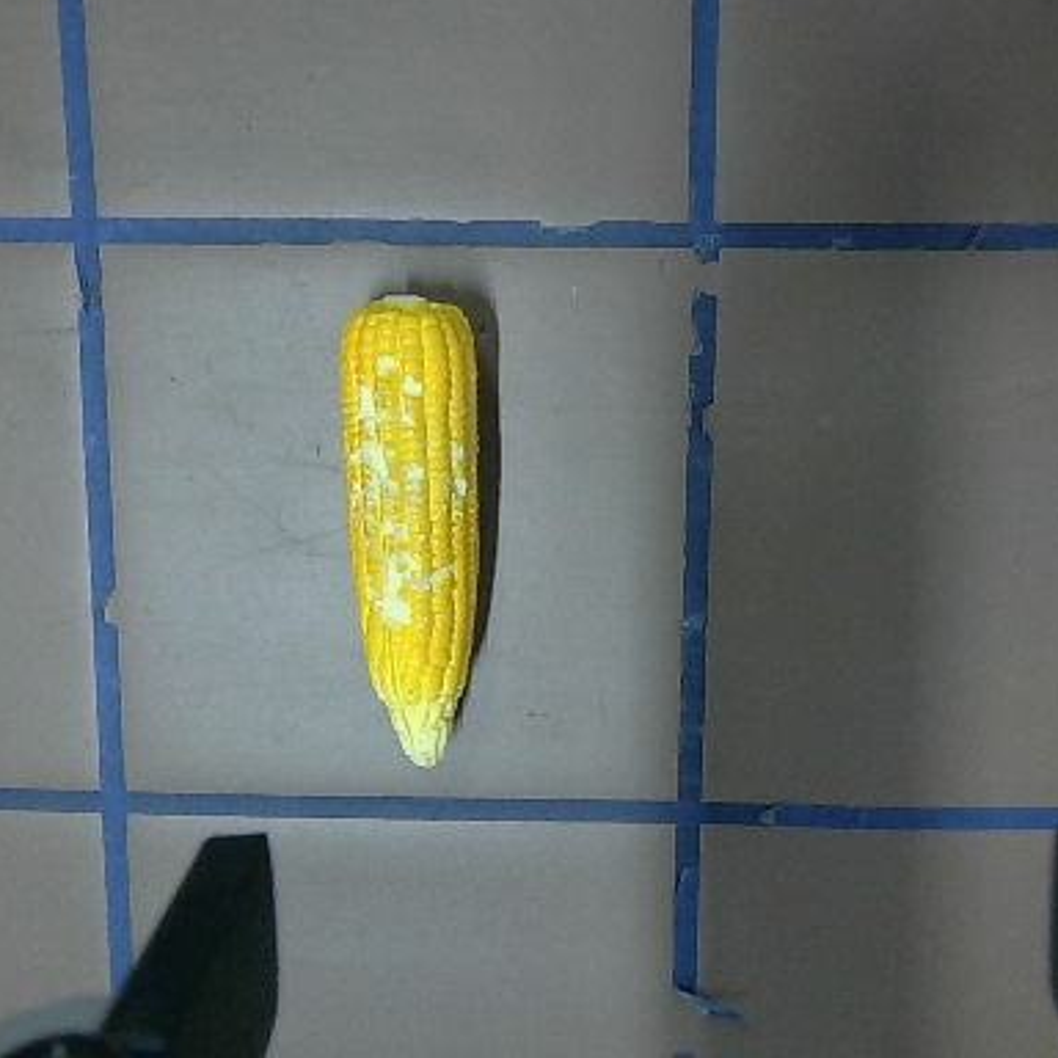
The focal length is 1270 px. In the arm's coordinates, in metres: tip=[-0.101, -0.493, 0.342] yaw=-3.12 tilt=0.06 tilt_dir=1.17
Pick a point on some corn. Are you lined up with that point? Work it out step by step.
Corn: pixel (409, 343)
Spot straight below the gripper: (607, 401)
Error right in the image ≈ -0.073 m
Error up in the image ≈ 0.029 m
Image right, in the arm's axes = (cos(yaw), sin(yaw)) = (cos(-3.12), sin(-3.12)) = (-1.000, -0.022)
Image up, in the arm's axes = (-sin(yaw), cos(yaw)) = (0.022, -1.000)
Move = error right × image right + error up × image up = -0.073 × (-1.000, -0.022) + 0.029 × (0.022, -1.000) = (0.074, -0.027) m
New position = tip + move = (-0.101, -0.493) + (0.074, -0.027) = (-0.027, -0.520) m
Length of the move = √(0.074² + (-0.027)²) = 0.079 m
Lined up (within 0.02 m)? 0.079 ≥ 0.02, so no
